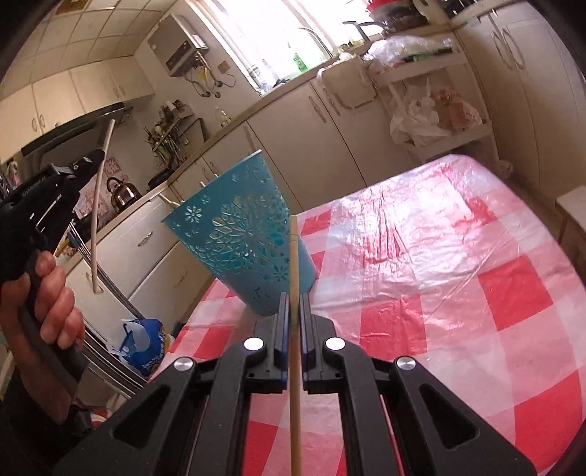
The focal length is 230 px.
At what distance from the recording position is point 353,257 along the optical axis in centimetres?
26.0

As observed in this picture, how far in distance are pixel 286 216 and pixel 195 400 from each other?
198 millimetres

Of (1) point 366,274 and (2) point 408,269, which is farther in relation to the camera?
(1) point 366,274

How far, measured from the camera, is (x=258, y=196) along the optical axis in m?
0.202

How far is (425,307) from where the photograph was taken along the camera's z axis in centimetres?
15.5

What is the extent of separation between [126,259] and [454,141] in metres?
1.595

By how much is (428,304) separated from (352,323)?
0.069m

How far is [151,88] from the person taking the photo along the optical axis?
54.27 inches

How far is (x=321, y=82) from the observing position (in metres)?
0.785

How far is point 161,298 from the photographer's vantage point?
3.653 feet

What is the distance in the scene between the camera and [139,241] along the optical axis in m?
1.083

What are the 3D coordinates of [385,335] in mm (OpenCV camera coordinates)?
(72, 71, 158)

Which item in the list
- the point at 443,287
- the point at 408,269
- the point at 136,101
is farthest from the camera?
the point at 136,101

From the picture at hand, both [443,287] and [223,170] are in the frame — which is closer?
[443,287]

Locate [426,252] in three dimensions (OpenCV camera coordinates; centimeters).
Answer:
(13.2, 0.8, 19.7)

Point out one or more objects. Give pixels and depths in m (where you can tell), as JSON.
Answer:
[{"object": "pale stick", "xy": [95, 216]}, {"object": "teal basket", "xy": [242, 234], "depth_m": 0.200}, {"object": "wooden chopstick", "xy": [293, 330]}, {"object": "worktop", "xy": [440, 256], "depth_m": 0.182}, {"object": "metal kettle", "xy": [123, 189], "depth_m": 1.239}]

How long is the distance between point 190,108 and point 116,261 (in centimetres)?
134.1

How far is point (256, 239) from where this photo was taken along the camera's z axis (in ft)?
0.680
